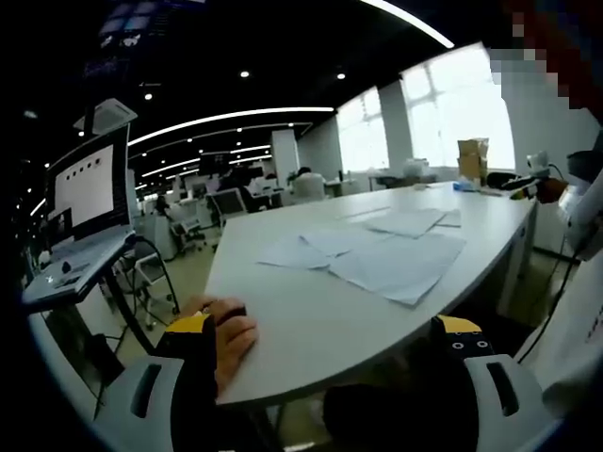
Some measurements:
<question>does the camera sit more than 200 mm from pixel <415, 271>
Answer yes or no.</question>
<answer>yes</answer>
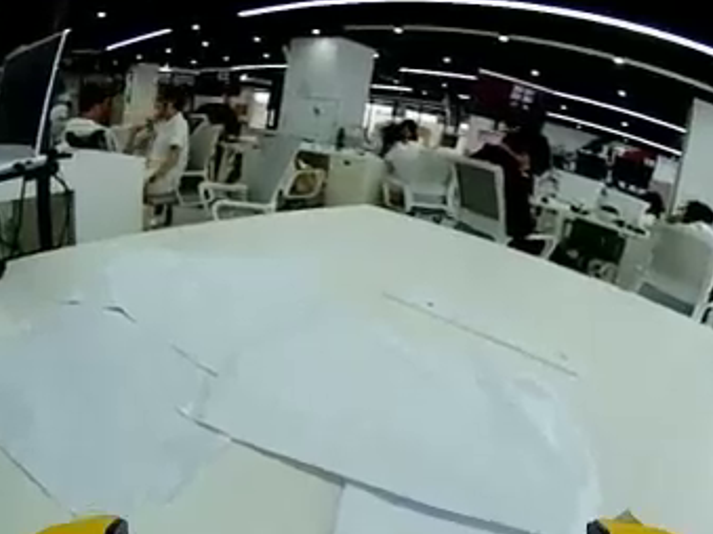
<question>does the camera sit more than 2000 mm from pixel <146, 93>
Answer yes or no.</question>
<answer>yes</answer>
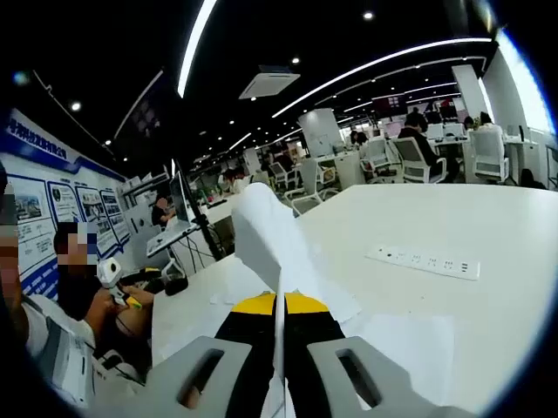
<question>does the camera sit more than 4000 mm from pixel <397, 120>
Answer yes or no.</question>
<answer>no</answer>
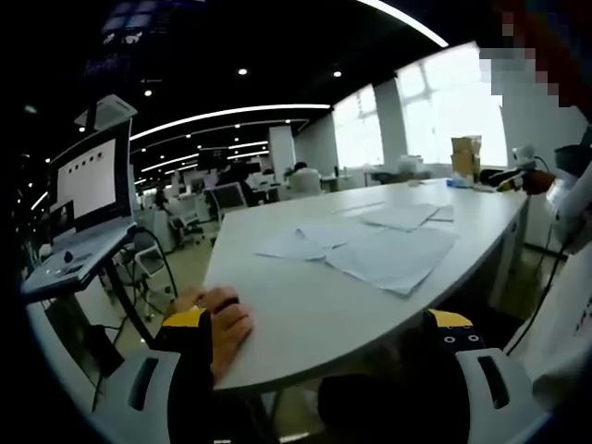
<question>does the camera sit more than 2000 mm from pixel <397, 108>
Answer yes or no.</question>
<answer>yes</answer>
